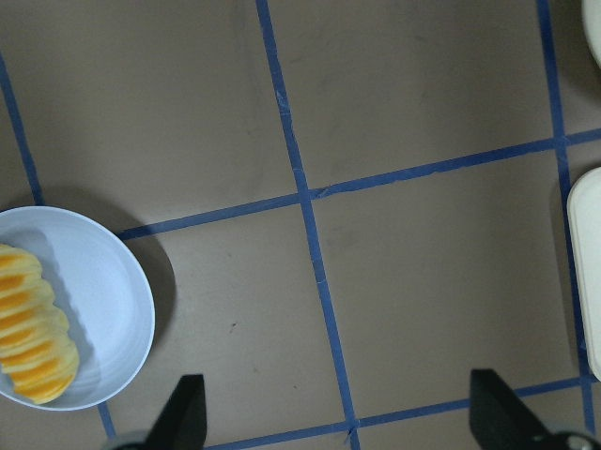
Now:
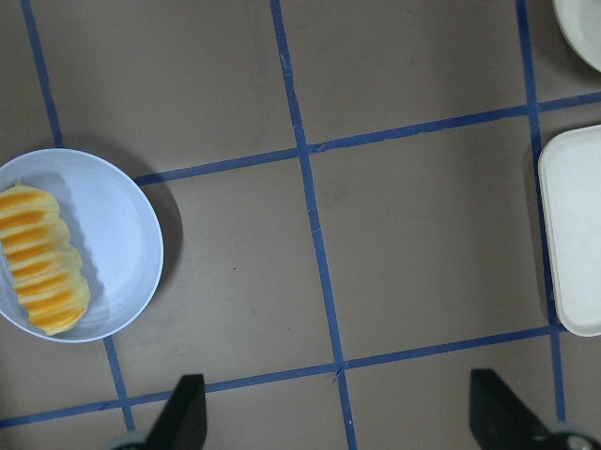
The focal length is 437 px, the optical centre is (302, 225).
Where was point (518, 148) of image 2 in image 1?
[544, 186]
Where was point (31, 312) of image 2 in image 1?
[16, 382]
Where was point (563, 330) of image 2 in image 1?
[595, 381]
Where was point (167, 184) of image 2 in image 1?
[157, 236]
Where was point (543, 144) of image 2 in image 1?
[572, 181]
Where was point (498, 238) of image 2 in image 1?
[522, 285]
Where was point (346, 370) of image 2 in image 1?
[359, 429]
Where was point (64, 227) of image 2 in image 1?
[47, 288]
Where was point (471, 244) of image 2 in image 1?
[493, 292]
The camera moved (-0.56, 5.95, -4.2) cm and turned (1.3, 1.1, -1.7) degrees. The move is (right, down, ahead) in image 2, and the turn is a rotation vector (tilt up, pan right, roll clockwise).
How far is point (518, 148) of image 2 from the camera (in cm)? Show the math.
Same point in image 1: (544, 186)
Lens distortion: small
Corrected for the turn = (544, 186) rotated by (-1.3, -1.1, 1.7) degrees = (534, 203)
Disparity in y = 203 - 148 = 55 px
Pixels from centre = 203 - 225 = -22 px
Depth = (focal length * move down - pixels from centre * move ahead) / disparity = (437 * 5.95 - (-22) * (-4.2)) / 55 = (2600.15 - 92.4) / 55 = 2507.75 / 55 = 45.6 cm
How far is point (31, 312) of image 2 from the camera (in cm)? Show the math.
Same point in image 1: (16, 382)
Lens distortion: small
Corrected for the turn = (16, 382) rotated by (-1.3, -1.1, 1.7) degrees = (-3, 387)
Disparity in y = 387 - 312 = 75 px
Pixels from centre = 387 - 225 = 162 px
Depth = (focal length * move down - pixels from centre * move ahead) / disparity = (437 * 5.95 - 162 * (-4.2)) / 75 = (2600.15 - (-680.4)) / 75 = 3280.55 / 75 = 43.7 cm
